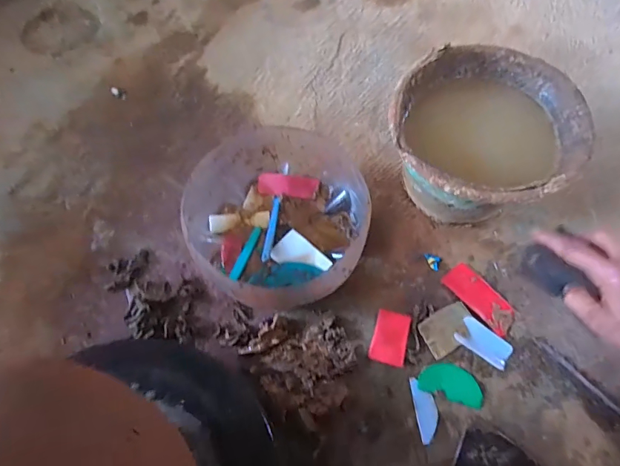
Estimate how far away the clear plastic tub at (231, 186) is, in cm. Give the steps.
Edge pixels: (180, 218), (371, 218)
Actual size ≈ 27.2 cm
Apparent size = 371 − 180 = 191 px
Focal length ≈ 410 px
Distance = focal length × actual size ÷ apparent size = 410 × 27.2 ÷ 191 = 58.4 cm
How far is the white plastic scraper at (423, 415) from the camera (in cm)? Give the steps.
Edge pixels: (414, 377), (427, 445)
Actual size ≈ 8.9 cm
Apparent size = √((427 − 414)² + (445 − 377)²) = 69 px
Distance = focal length × actual size ÷ apparent size = 410 × 8.9 ÷ 69 = 52.9 cm
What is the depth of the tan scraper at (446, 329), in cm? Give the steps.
Edge pixels: (425, 343), (470, 313)
Actual size ≈ 7.7 cm
Apparent size = √((470 − 425)² + (343 − 313)²) = 54 px
Distance = focal length × actual size ÷ apparent size = 410 × 7.7 ÷ 54 = 58.5 cm
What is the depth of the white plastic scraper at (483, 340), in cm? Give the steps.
Edge pixels: (463, 321), (512, 354)
Actual size ≈ 8.1 cm
Apparent size = √((512 − 463)² + (354 − 321)²) = 59 px
Distance = focal length × actual size ÷ apparent size = 410 × 8.1 ÷ 59 = 56.3 cm
